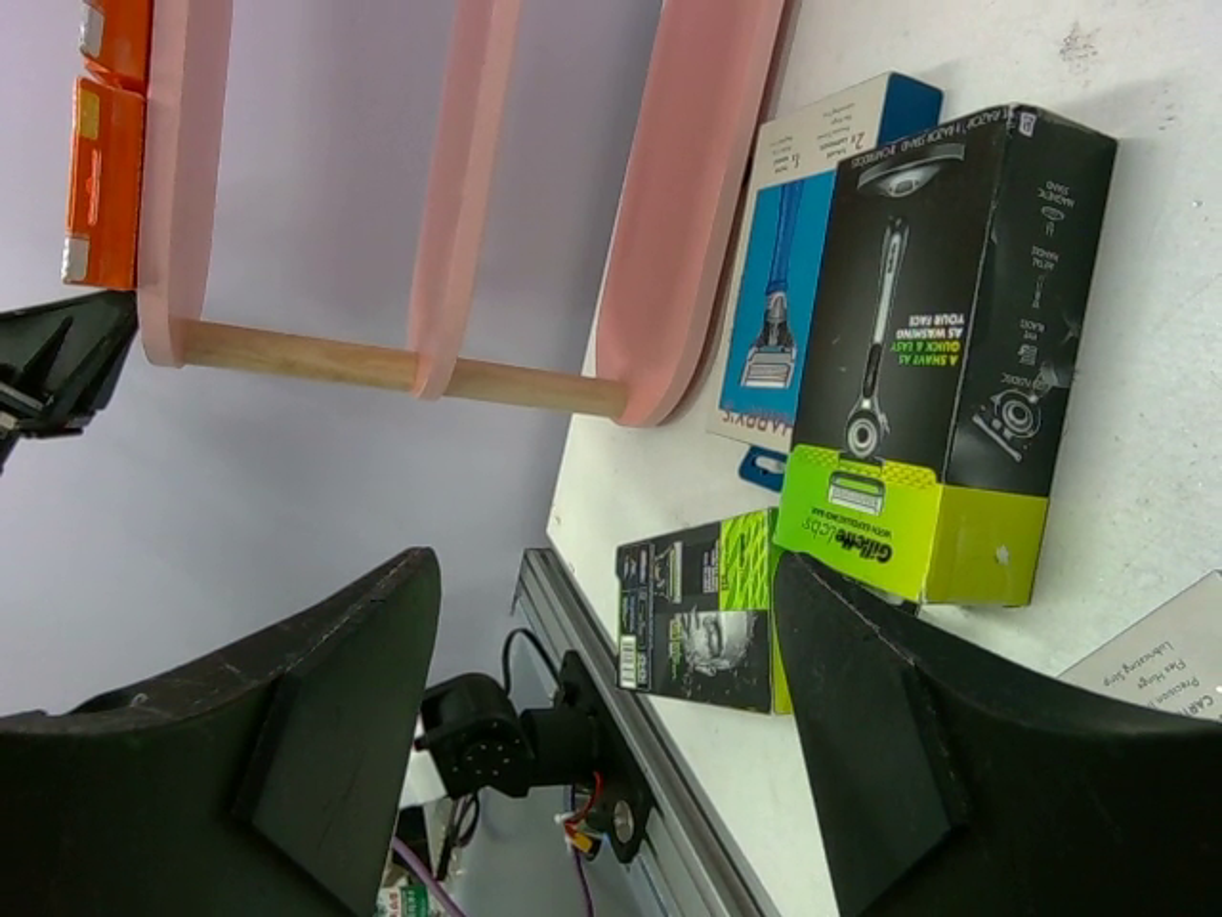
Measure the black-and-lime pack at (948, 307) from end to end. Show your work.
Actual size ≈ 17.9 cm
Endpoints: (895, 590), (986, 111)
Apparent size = √((986 - 895)² + (590 - 111)²) = 488 px
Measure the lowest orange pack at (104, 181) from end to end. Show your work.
Actual size ≈ 9.8 cm
Endpoints: (98, 286), (111, 86)
Apparent size = √((111 - 98)² + (286 - 86)²) = 200 px
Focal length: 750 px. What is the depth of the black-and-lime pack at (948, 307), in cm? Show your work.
Depth = focal length × actual size / apparent size = 750 × 17.9 / 488 = 27.5 cm
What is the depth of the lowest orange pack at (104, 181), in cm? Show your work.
Depth = focal length × actual size / apparent size = 750 × 9.8 / 200 = 36.8 cm
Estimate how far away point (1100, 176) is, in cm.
27.7
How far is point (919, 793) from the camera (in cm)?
7.7
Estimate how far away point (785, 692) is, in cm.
34.9
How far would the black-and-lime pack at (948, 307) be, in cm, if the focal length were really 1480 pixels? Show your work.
Depth = focal length × actual size / apparent size = 1480 × 17.9 / 488 = 54.3 cm
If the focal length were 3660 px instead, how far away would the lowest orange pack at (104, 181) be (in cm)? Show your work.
Depth = focal length × actual size / apparent size = 3660 × 9.8 / 200 = 179.3 cm
